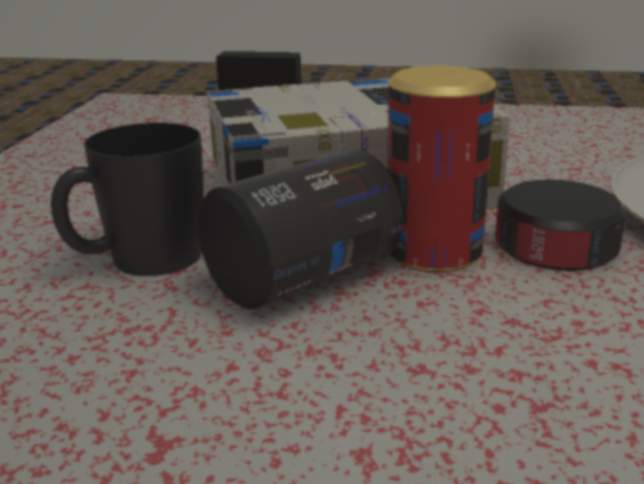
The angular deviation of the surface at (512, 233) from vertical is 0 degrees.
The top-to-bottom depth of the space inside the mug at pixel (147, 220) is 3in.
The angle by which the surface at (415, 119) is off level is 90 degrees.
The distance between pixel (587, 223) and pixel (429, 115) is 5in.
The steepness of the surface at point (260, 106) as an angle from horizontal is 0 degrees.
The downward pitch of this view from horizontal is 25 degrees.
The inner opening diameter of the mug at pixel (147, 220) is 3in.
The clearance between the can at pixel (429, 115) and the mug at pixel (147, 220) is 5in.
